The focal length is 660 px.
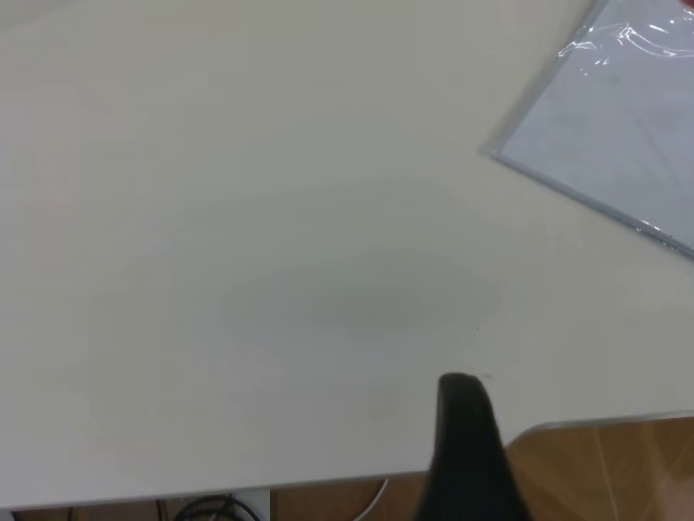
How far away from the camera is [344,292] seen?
50.6cm

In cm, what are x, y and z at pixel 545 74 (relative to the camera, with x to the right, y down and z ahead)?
(16.8, -17.1, 58.7)

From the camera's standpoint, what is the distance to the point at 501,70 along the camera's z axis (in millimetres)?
591

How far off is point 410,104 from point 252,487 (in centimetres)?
33.9

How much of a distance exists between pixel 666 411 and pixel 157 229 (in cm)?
40.1

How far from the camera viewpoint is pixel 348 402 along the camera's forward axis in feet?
1.54

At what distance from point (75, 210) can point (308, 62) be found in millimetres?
238

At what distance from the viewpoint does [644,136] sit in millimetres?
551

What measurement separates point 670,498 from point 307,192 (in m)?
1.02

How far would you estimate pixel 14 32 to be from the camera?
625mm

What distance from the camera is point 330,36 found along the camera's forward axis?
613 mm

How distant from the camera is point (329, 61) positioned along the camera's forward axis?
0.60m

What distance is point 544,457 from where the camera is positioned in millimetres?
1250

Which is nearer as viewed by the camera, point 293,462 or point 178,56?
point 293,462

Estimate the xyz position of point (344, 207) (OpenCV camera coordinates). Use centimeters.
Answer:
(-0.8, -4.9, 53.8)

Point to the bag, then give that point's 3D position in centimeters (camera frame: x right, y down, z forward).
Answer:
(607, 141), at (20.8, -10.4, 55.1)
